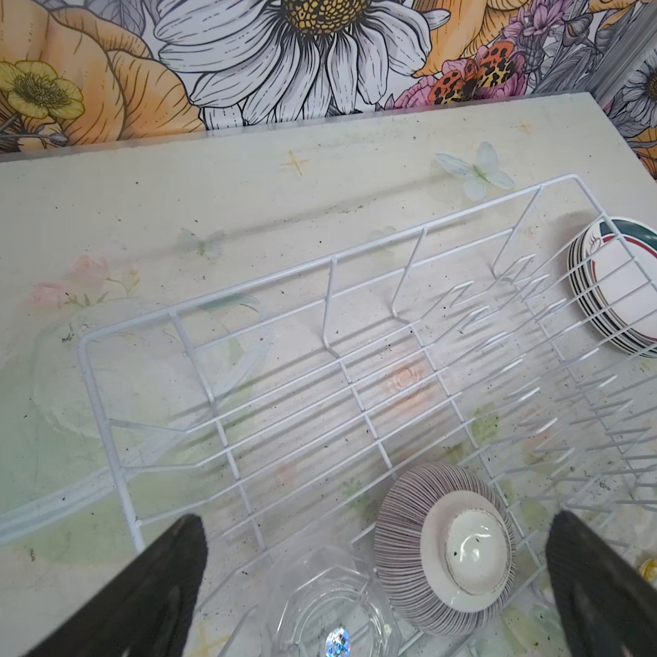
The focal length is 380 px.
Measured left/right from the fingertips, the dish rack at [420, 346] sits 1.9 inches to the right.
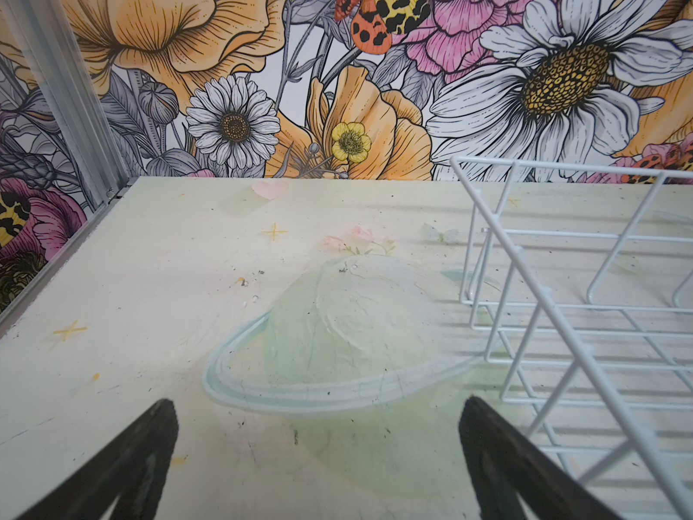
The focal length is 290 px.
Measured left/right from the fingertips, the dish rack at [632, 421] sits 3.5 inches to the right.
